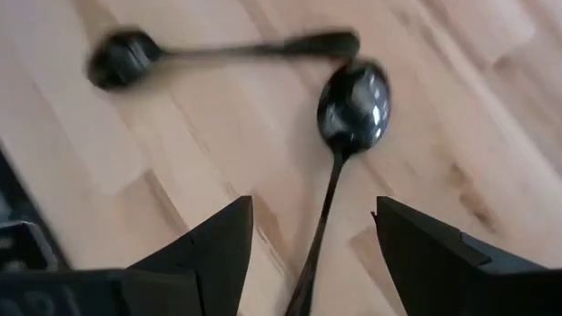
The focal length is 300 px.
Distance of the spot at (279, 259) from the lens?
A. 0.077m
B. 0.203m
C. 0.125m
B
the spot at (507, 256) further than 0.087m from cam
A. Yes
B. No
B
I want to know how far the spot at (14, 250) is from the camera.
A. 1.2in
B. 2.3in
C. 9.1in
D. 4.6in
C
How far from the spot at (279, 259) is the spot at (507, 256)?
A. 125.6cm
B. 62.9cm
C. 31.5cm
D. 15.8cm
D
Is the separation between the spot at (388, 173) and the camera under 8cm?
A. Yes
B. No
B
